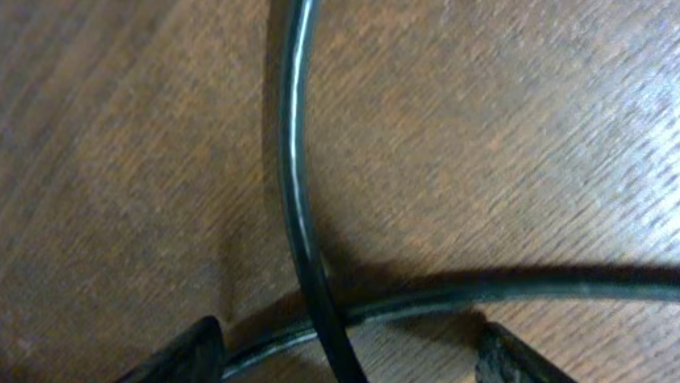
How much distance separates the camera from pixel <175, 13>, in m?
I'd estimate 0.085m.
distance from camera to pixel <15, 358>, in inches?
Depth: 4.6in.
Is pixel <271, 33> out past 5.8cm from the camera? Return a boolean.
True
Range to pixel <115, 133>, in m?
Approximately 0.094m.
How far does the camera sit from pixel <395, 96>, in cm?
About 8.5cm.
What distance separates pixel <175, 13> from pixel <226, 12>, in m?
Estimated: 0.011m.
